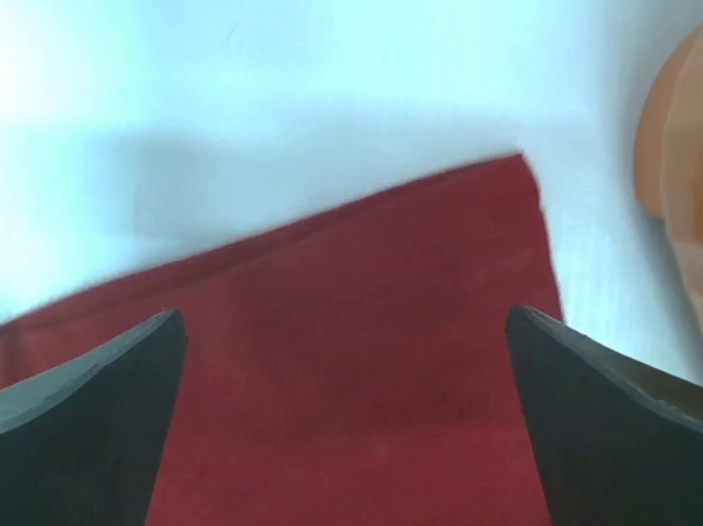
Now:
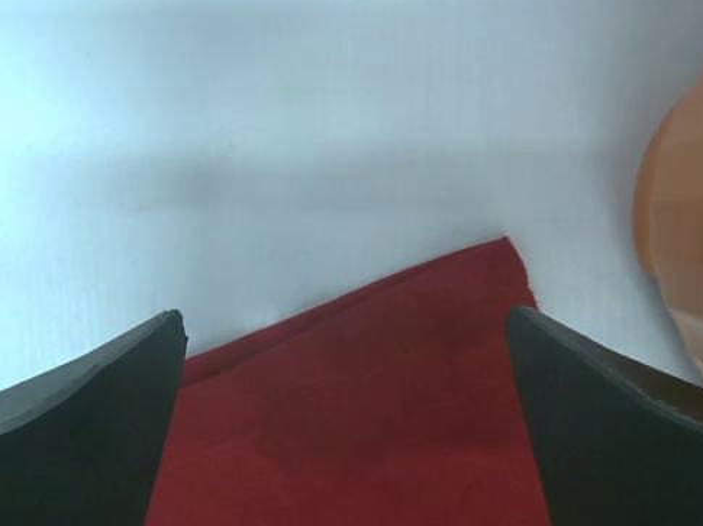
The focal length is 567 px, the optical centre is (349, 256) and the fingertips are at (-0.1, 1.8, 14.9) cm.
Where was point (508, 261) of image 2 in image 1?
[519, 183]
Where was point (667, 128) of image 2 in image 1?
[685, 57]
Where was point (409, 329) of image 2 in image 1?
[414, 244]
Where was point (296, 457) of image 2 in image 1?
[287, 374]
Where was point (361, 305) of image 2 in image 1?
[366, 215]
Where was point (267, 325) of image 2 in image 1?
[264, 229]
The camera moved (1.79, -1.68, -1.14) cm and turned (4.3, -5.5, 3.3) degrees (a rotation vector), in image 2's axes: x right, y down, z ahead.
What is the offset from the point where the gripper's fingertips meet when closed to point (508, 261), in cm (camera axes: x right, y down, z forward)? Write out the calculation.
In image 1: (519, 183)
Lens distortion: small
Corrected for the turn = (519, 183) rotated by (-4.3, 5.5, -3.3) degrees = (575, 213)
Disparity in x = 575 - 508 = 67 px
Pixels from centre = 575 - 349 = 226 px
Depth = (focal length * move right - pixels from centre * move ahead) / disparity = (567 * 1.79 - 226 * (-1.14)) / 67 = (1014.93 - (-257.64)) / 67 = 1272.57 / 67 = 19.0 cm
Right of the camera = (x - centre x) * depth / focal length = (508 - 349) * 19.0 / 567 = 5.3 cm
Down from the camera = (y - centre y) * depth / focal length = (261 - 256) * 19.0 / 567 = 0.2 cm
Offset = (right, down, depth) - fingertips = (5.3, 0.2, 19.0) - (-0.1, 1.8, 14.9) = (5.4, -1.6, 4.1) cm
Between the fingers? no
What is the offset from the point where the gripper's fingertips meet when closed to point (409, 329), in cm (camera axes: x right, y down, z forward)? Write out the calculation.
In image 1: (414, 244)
Lens distortion: small
Corrected for the turn = (414, 244) rotated by (-4.3, 5.5, -3.3) degrees = (470, 281)
Disparity in x = 470 - 409 = 61 px
Pixels from centre = 470 - 349 = 121 px
Depth = (focal length * move right - pixels from centre * move ahead) / disparity = (567 * 1.79 - 121 * (-1.14)) / 61 = (1014.93 - (-137.94)) / 61 = 1152.87 / 61 = 18.9 cm
Right of the camera = (x - centre x) * depth / focal length = (409 - 349) * 18.9 / 567 = 2.0 cm
Down from the camera = (y - centre y) * depth / focal length = (329 - 256) * 18.9 / 567 = 2.4 cm
Offset = (right, down, depth) - fingertips = (2.0, 2.4, 18.9) - (-0.1, 1.8, 14.9) = (2.1, 0.6, 4.0) cm
Between the fingers? no
